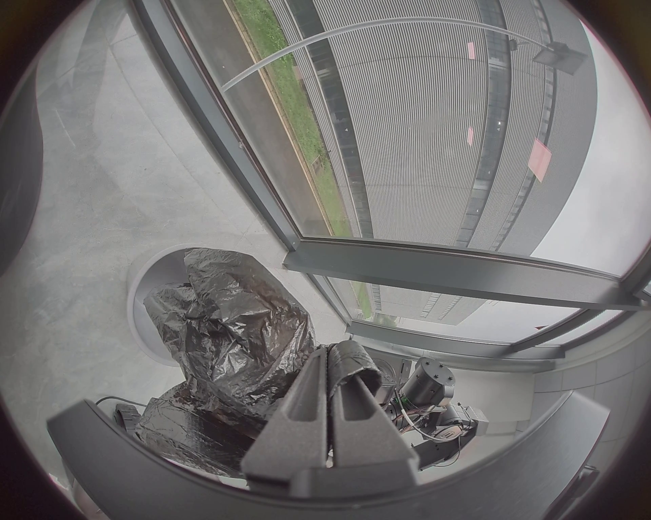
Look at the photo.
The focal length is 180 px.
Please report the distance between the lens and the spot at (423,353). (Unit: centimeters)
186.0
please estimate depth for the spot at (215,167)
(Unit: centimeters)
45.9
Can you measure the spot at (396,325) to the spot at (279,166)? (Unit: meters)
1.775
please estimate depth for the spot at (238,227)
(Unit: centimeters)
58.7
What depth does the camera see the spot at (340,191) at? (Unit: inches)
22.6
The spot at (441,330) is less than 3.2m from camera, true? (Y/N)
Y
